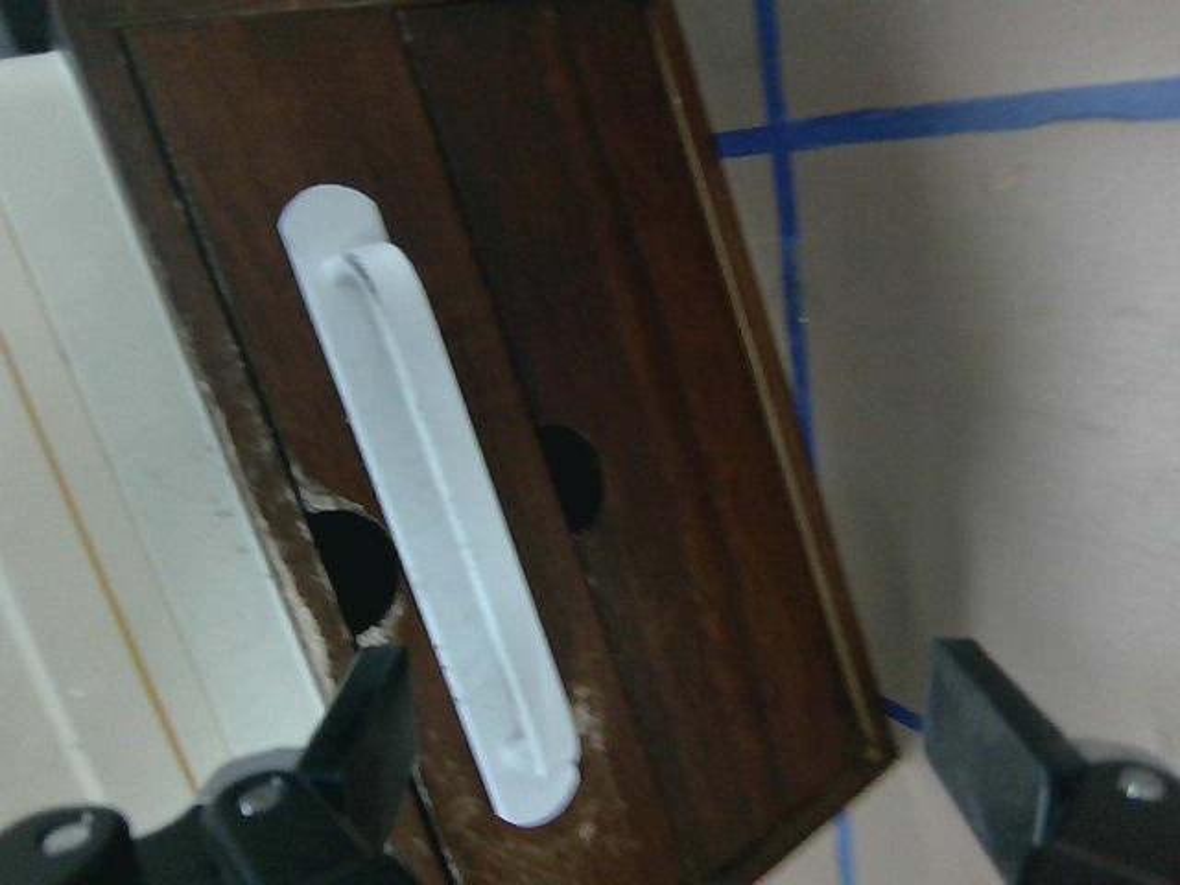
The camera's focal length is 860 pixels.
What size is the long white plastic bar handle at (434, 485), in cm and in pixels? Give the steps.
Actual size ≈ 20.9 cm
Edge pixels: (323, 185), (557, 814)
Apparent size = √((557 − 323)² + (814 − 185)²) = 671 px
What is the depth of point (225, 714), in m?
0.24
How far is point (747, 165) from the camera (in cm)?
32.5
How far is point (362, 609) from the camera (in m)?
0.26
